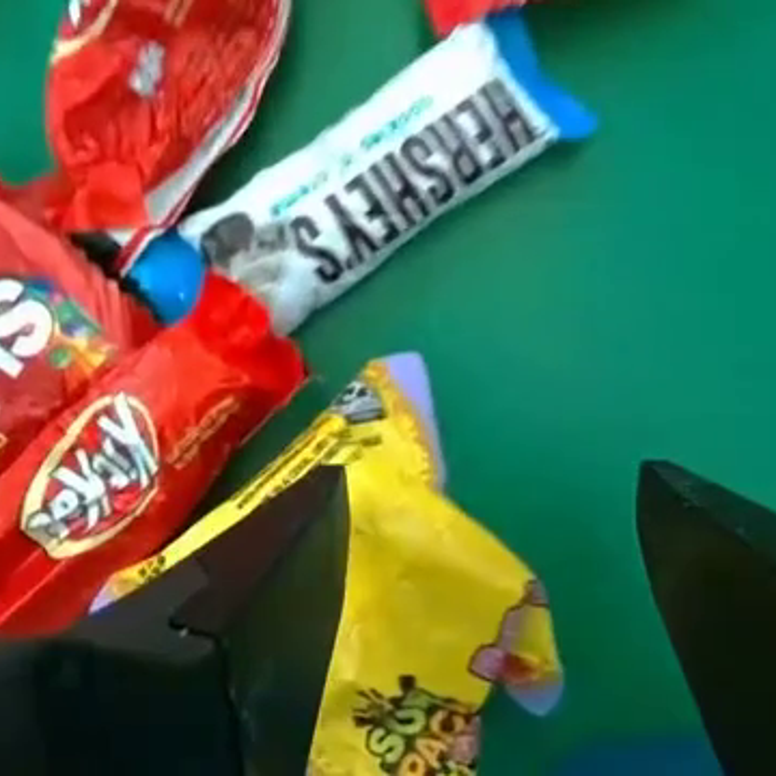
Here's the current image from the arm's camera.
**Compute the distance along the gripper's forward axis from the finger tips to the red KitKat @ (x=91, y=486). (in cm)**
It's 1.4 cm.

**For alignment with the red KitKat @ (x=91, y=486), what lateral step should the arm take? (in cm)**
About 6.9 cm left.

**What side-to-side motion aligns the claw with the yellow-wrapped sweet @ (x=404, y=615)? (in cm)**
1.3 cm left, roughly.

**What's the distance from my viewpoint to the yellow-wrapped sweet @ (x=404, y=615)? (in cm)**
I'd say 10.6 cm.

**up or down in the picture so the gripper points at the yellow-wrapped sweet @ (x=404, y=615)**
Move down in the image.

